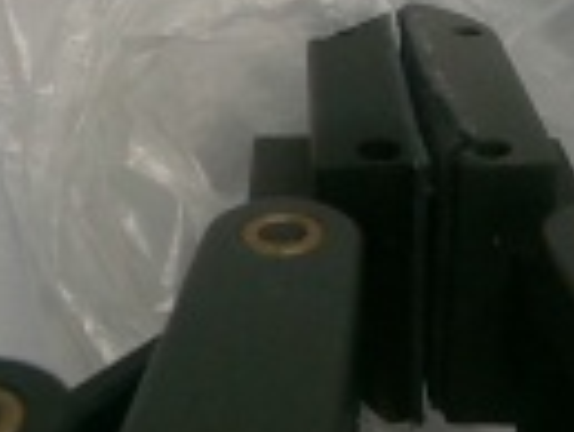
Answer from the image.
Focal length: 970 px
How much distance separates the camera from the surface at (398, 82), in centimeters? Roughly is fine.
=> 9
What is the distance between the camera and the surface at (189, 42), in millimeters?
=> 106
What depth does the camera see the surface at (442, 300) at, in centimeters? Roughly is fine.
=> 8
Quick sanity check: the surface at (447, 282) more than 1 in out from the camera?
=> yes
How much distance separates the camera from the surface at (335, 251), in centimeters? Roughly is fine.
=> 7
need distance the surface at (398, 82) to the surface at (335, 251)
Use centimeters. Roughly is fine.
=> 3
